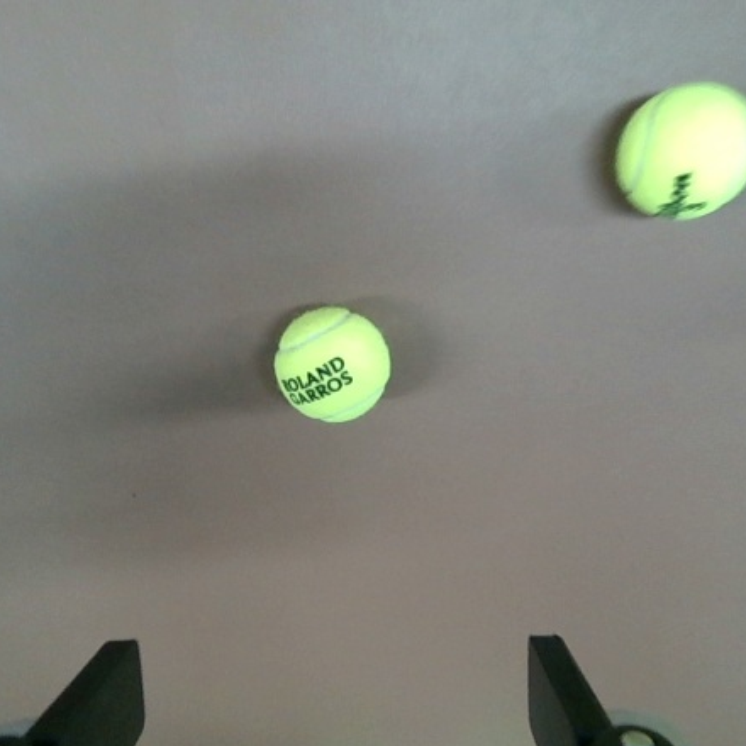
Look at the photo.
the ball located at (689, 151) forward separation from fingertips along the gripper's axis (metres): 0.177
sideways move to the ball located at (689, 151) (metres): right 0.166
Cam-frame end effector up/down to face the ball located at (689, 151): up
